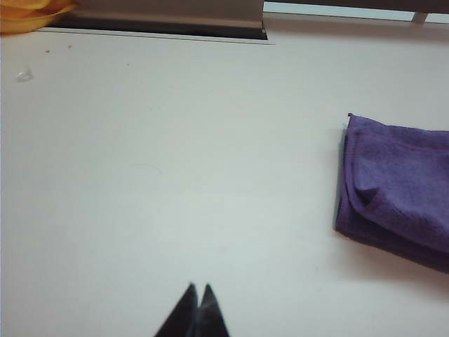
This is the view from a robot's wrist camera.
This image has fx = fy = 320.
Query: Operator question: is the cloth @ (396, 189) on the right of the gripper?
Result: yes
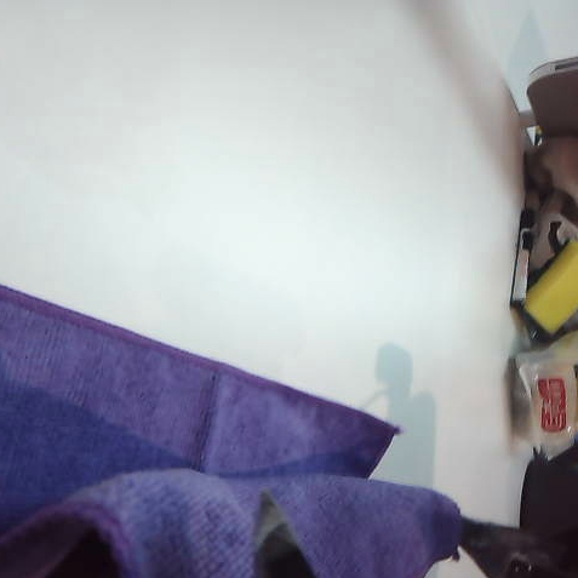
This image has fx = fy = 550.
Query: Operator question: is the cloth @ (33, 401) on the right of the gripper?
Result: no
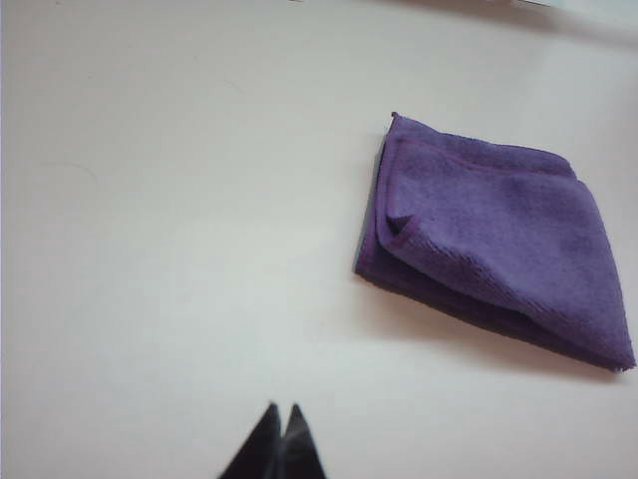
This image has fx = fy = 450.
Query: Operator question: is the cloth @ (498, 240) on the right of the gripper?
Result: yes
